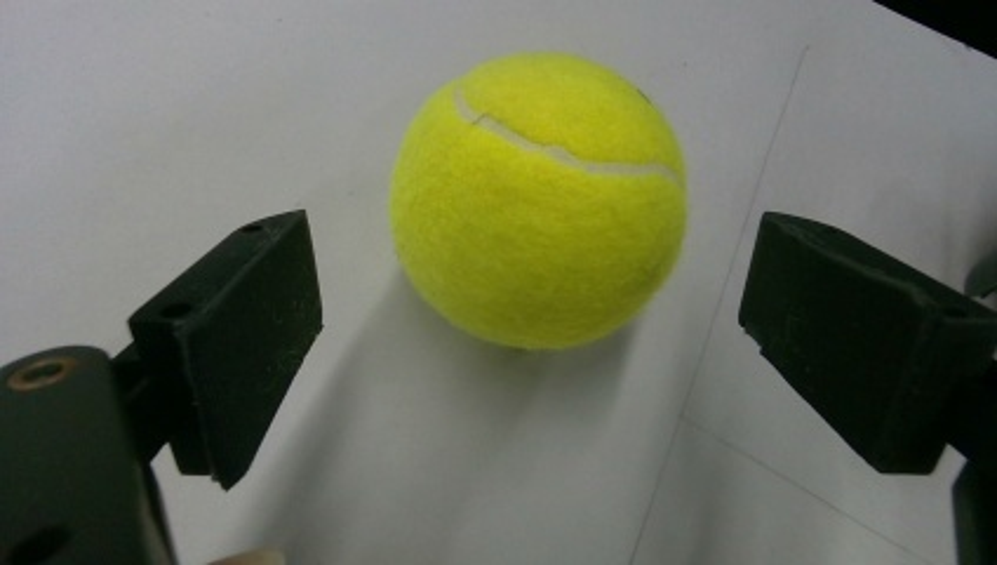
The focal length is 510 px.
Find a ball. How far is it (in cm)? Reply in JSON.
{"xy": [537, 198], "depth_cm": 8.7}
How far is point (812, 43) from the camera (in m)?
0.230
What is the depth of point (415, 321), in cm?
13.7
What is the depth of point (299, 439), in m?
0.119
